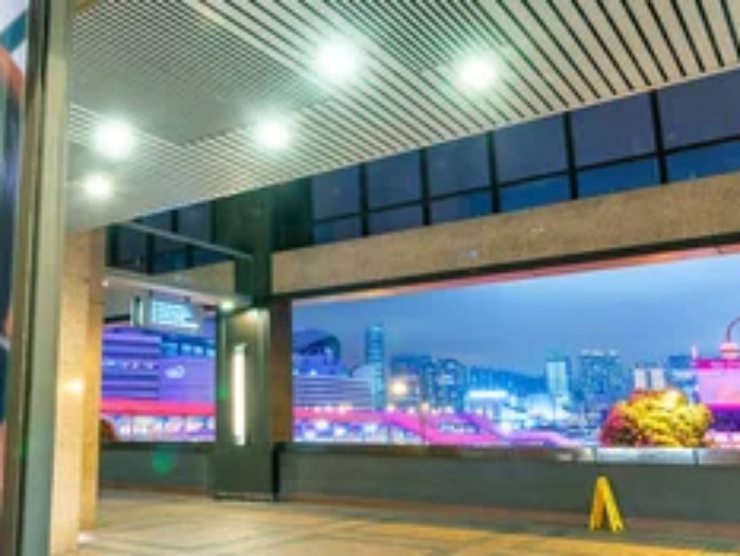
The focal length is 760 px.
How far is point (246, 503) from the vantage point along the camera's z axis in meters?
14.1

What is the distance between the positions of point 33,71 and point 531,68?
478 cm

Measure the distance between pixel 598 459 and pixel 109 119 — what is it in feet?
28.9

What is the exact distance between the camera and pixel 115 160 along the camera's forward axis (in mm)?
7155

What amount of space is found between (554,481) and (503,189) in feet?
15.3

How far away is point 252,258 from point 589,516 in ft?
24.1

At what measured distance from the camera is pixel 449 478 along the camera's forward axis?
12864 mm

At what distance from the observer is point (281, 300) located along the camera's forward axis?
14.6 meters

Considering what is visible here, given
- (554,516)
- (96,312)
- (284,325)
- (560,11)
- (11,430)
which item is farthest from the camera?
(284,325)

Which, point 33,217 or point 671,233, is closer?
point 33,217

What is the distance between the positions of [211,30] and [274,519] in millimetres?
8724

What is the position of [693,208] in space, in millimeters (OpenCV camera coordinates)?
(4270, -963, 11340)

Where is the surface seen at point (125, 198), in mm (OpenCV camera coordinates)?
(-2918, -930, 8473)

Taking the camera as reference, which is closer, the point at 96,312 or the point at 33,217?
the point at 33,217

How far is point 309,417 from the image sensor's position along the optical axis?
15.1m

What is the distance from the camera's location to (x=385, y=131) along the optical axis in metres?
7.23

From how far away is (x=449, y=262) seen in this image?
1296cm

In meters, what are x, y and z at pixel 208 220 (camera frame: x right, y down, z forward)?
(-3.57, -1.22, 15.71)

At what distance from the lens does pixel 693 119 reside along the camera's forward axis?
1189 centimetres

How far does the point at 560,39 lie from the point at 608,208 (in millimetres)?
6544

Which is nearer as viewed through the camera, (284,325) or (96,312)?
(96,312)

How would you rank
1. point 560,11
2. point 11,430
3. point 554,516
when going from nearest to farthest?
point 11,430 → point 560,11 → point 554,516

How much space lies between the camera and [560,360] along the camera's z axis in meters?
31.5
